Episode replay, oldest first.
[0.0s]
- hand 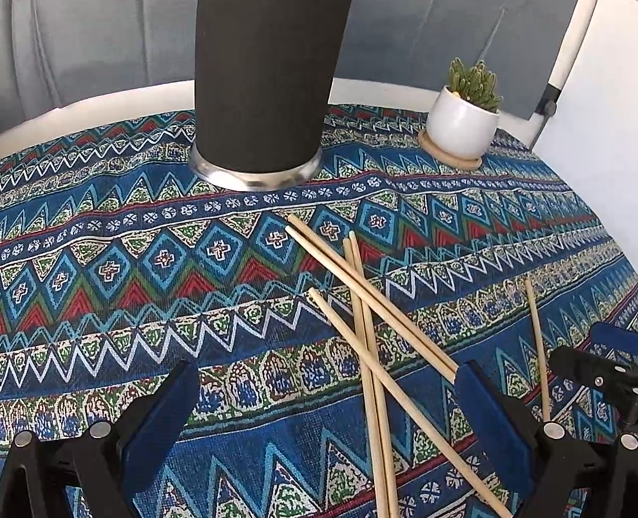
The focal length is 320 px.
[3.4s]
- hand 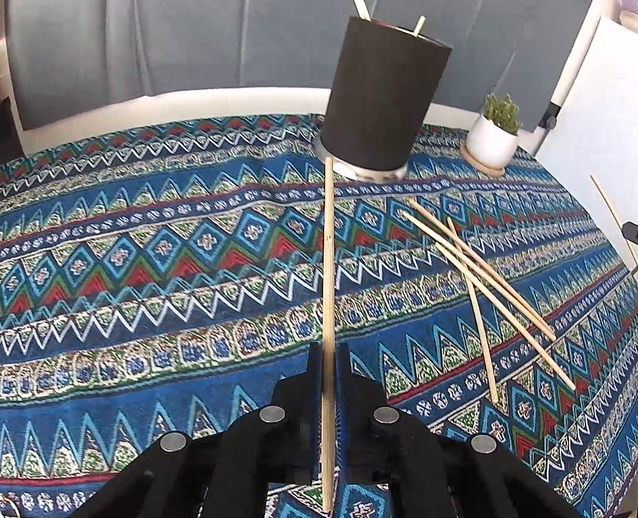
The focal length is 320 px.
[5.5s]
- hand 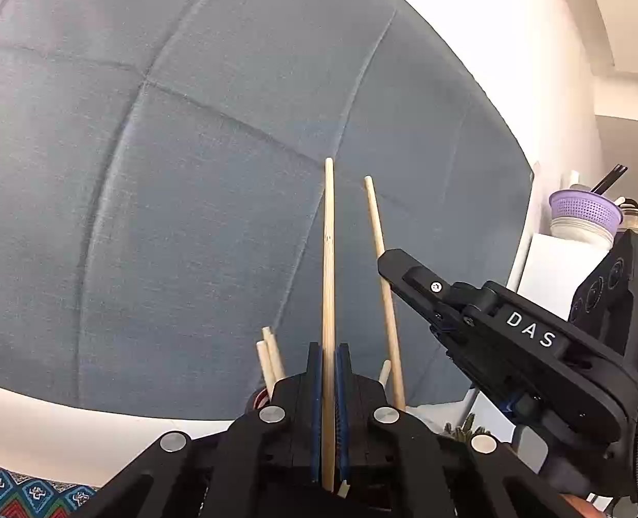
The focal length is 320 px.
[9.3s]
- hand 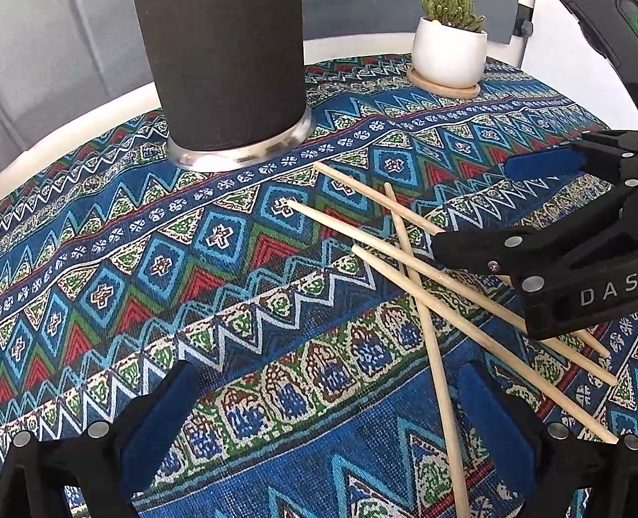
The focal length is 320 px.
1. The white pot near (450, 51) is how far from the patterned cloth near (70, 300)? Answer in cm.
35.8 cm
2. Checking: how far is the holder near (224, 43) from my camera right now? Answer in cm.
13.9 cm
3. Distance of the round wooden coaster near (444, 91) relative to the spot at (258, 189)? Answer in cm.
22.0 cm
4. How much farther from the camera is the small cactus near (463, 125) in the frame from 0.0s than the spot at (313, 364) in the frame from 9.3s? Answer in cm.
17.2 cm
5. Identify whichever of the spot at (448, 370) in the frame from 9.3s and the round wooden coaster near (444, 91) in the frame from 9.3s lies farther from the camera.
the round wooden coaster near (444, 91) in the frame from 9.3s
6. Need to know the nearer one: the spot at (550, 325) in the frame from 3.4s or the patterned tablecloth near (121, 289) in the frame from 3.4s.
the patterned tablecloth near (121, 289) in the frame from 3.4s
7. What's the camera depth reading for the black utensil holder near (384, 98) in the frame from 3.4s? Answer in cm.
26.9 cm
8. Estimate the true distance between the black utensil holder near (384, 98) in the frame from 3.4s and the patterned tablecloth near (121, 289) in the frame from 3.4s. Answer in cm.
27.4 cm
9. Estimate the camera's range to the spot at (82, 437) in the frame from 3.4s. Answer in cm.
12.2 cm
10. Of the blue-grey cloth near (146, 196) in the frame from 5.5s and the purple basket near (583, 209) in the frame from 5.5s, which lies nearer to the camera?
the blue-grey cloth
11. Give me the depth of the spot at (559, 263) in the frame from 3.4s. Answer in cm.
32.0 cm
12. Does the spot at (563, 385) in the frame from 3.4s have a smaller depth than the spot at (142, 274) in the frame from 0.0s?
no
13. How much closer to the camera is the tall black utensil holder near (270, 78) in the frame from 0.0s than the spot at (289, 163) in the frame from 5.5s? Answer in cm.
12.5 cm
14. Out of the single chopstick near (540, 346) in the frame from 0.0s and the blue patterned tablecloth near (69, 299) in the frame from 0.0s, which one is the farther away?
the single chopstick
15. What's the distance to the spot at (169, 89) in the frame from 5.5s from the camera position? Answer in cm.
22.0 cm
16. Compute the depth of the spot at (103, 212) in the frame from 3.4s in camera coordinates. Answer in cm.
23.4 cm
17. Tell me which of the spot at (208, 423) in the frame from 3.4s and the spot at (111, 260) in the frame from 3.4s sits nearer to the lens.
the spot at (208, 423) in the frame from 3.4s
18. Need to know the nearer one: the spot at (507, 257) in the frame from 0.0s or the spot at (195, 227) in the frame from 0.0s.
the spot at (195, 227) in the frame from 0.0s
